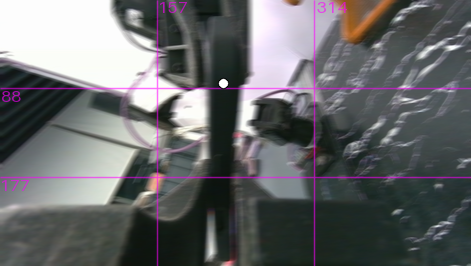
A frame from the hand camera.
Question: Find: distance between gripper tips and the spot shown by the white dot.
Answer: 7.2 centimetres

